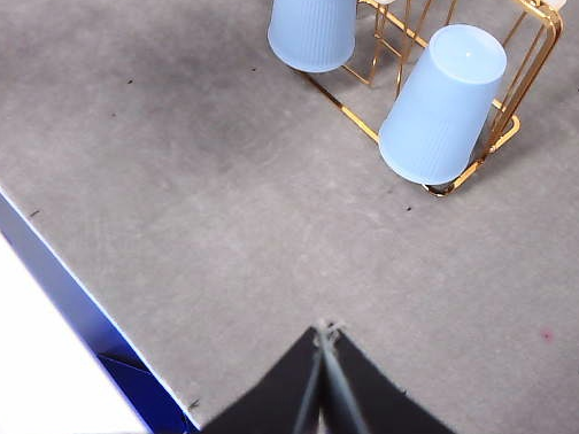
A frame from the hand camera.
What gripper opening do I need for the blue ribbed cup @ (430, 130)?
0.066 meters, roughly.
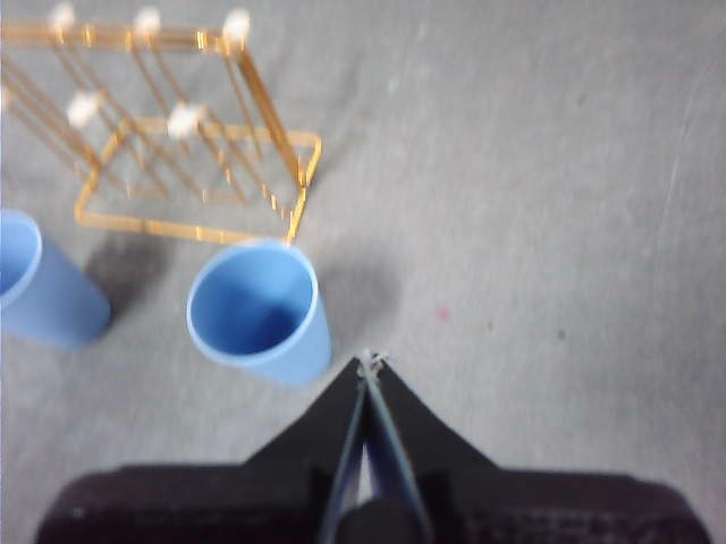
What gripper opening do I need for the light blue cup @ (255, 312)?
0.082 meters, roughly.
